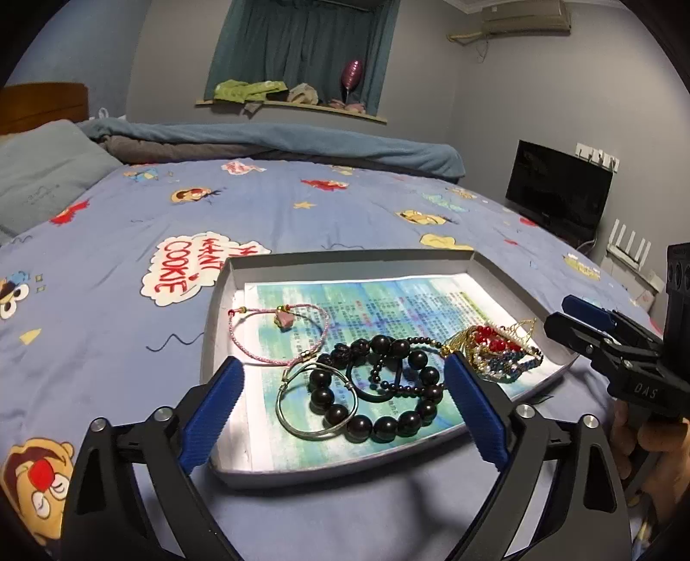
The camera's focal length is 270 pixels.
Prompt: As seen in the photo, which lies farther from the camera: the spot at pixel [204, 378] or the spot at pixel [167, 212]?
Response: The spot at pixel [167, 212].

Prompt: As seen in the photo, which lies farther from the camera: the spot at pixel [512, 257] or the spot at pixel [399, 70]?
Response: The spot at pixel [399, 70].

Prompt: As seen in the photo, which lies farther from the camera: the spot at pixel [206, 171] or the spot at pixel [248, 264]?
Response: The spot at pixel [206, 171].

